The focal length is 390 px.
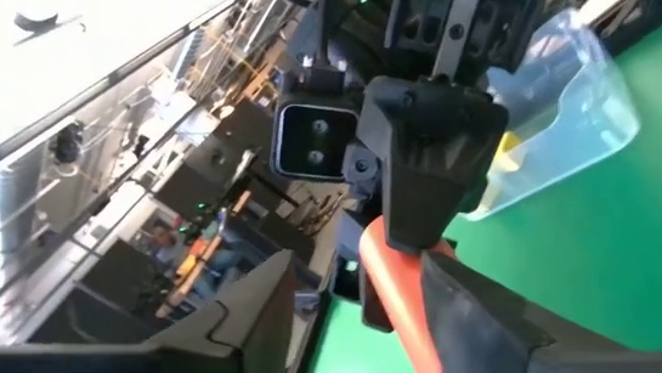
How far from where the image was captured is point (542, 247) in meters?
0.324

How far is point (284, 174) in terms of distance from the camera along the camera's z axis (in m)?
0.230

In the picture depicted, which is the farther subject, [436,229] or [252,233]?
[252,233]

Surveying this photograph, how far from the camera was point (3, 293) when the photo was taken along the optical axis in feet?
10.954

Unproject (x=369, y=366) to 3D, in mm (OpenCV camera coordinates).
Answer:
(42, 194, 416)

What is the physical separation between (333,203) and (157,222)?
1.821 metres

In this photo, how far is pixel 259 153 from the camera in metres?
4.426

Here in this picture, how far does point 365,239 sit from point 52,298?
4233 millimetres

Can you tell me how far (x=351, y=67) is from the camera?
0.806 ft

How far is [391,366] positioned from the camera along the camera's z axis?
15.16 inches

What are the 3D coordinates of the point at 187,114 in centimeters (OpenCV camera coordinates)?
(-162.2, -80.7, 445.7)

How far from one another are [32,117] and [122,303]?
62.64 inches

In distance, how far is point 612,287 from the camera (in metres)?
0.253

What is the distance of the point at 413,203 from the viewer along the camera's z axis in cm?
13.7

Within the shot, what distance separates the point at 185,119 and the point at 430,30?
4636 mm

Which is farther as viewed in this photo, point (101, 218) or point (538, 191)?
point (101, 218)

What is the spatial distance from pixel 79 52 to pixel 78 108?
42.0cm

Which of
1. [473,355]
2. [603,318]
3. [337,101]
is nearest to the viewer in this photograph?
[473,355]

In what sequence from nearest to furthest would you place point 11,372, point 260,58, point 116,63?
point 11,372, point 116,63, point 260,58

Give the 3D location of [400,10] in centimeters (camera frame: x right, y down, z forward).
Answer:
(3.0, -7.6, 17.2)

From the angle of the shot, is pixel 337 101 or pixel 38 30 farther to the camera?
pixel 38 30

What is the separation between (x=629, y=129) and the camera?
0.313 meters

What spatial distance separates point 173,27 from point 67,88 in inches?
46.73
